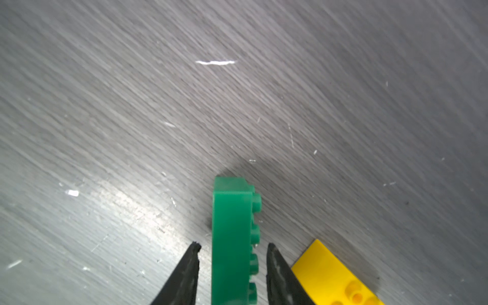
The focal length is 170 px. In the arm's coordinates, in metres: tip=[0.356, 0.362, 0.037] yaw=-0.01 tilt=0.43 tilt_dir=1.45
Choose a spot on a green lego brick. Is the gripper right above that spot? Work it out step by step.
Green lego brick: pixel (236, 234)
Where the gripper would land: (237, 251)
Gap right in the picture ≈ -0.002 m
Gap up in the picture ≈ 0.018 m
Picture right, in the arm's axes = (cos(yaw), sin(yaw)) = (cos(-0.01), sin(-0.01)) = (1.000, -0.010)
Picture up, in the arm's axes = (-sin(yaw), cos(yaw)) = (0.010, 1.000)
Move = gap right × picture right + gap up × picture up = -0.002 × (1.000, -0.010) + 0.018 × (0.010, 1.000) = (-0.002, 0.018) m
Goal = tip + move = (0.356, 0.362) + (-0.002, 0.018) = (0.354, 0.380) m
Distance to move = √((-0.002)² + 0.018²) = 0.018 m
Lined up (within 0.02 m)? 0.018 < 0.02, so yes
